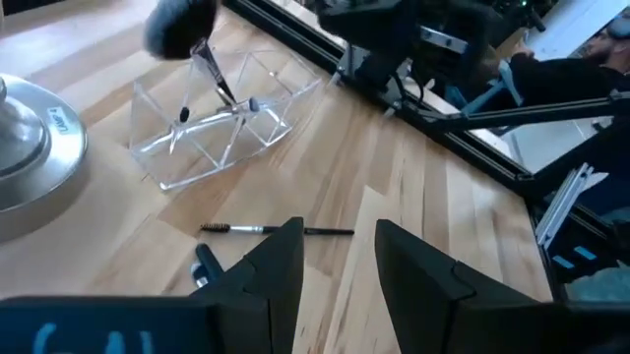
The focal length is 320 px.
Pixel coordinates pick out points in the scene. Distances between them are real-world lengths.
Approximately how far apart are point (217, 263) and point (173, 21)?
18.2 cm

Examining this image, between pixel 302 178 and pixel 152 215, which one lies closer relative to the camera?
pixel 152 215

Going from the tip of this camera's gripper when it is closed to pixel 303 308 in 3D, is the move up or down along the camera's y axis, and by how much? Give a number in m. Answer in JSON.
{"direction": "down", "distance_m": 0.090}

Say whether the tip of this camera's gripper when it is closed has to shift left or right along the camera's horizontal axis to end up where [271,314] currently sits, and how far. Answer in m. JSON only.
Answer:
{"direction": "left", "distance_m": 0.018}

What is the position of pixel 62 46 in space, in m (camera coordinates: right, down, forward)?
(-0.254, -0.133, 0.314)

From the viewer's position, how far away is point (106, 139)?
0.914ft

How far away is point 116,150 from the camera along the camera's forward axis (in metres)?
0.277

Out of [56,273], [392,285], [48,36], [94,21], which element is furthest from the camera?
[94,21]

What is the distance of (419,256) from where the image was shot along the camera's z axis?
0.077 m

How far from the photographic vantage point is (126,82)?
32.6 cm

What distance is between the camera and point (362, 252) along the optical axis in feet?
1.102

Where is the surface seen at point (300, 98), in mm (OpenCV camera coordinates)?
(-24, -115, 452)

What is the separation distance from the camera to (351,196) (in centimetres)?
38.0

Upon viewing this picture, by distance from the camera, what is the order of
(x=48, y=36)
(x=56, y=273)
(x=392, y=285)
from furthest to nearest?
1. (x=48, y=36)
2. (x=56, y=273)
3. (x=392, y=285)

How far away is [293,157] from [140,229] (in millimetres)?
181

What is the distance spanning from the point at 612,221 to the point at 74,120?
885 millimetres

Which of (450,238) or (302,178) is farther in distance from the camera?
(450,238)

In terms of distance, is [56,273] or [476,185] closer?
[56,273]

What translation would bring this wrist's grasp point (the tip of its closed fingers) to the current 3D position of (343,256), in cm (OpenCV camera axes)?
(1.6, 5.8, 21.2)

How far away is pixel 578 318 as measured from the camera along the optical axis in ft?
0.118

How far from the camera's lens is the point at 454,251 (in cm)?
40.6

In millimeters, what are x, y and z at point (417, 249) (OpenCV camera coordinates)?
(26, 18, 82)

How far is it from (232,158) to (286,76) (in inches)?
7.69

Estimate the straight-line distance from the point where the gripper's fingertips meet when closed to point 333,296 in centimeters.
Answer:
19.9

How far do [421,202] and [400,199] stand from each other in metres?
0.039

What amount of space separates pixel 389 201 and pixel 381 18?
8.53 inches

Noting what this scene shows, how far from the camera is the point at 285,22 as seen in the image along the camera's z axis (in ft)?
1.819
